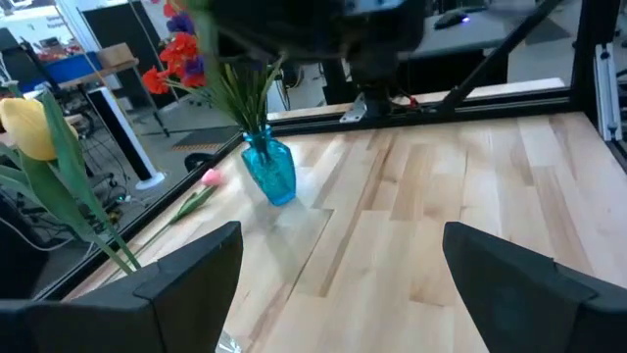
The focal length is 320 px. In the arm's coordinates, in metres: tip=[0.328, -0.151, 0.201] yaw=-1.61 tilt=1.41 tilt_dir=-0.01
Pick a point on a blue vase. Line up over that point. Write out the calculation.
Blue vase: at (269, 172)
Spot straight below the gripper: below the image
Gap right in the image: about -0.117 m
Gap up in the image: about 0.363 m
Image right, in the arm's axes = (cos(yaw), sin(yaw)) = (cos(-1.61), sin(-1.61)) = (-0.039, -0.999)
Image up, in the arm's axes = (-sin(yaw), cos(yaw)) = (0.999, -0.039)
Move = gap right * image right + gap up * image up = -0.117 * (-0.039, -0.999) + 0.363 * (0.999, -0.039) = (0.367, 0.103) m
Goal = tip + move = (0.328, -0.151) + (0.367, 0.103) = (0.695, -0.048) m
Length of the move = sqrt(0.367^2 + 0.103^2) = 0.381 m
Lined up before the move (within 0.02 m)? 0.381 >= 0.02, so no
